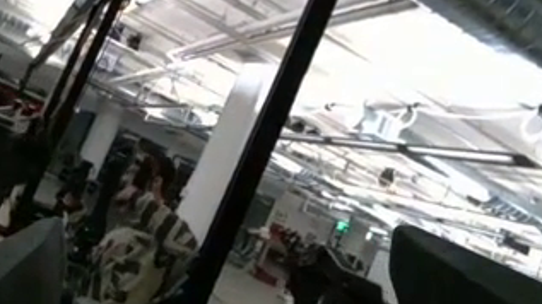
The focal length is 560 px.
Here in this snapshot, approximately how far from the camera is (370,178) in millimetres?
5474

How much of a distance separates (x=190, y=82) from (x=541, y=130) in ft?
9.896

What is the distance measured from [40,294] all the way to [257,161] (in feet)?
2.554

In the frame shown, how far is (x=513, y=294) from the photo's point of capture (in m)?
0.082

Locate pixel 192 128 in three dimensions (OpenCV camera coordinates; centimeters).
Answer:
(-78.8, -22.8, 542.7)

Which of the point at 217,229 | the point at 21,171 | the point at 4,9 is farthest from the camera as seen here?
the point at 4,9

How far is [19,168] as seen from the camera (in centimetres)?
74.0

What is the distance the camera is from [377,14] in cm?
399.3

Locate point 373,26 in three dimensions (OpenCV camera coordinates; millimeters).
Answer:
(731, -922, 4226)

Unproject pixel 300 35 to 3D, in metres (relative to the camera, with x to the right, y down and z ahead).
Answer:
(0.042, -0.185, 0.894)

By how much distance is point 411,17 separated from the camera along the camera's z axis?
388.0 centimetres

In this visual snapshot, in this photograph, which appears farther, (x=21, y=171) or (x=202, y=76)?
(x=202, y=76)

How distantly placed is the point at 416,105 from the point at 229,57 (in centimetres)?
176.7

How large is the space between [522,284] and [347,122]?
5.412m

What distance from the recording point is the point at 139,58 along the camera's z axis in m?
5.437

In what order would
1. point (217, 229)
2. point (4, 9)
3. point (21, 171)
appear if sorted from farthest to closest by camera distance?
point (4, 9) > point (217, 229) > point (21, 171)

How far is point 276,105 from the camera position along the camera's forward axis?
87.2 cm

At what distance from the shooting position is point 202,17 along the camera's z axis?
17.124 feet

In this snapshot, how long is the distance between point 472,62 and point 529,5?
1.019 m

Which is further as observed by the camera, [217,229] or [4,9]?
[4,9]

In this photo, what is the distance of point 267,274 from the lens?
5.157m

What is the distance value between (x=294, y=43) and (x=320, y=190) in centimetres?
462.9
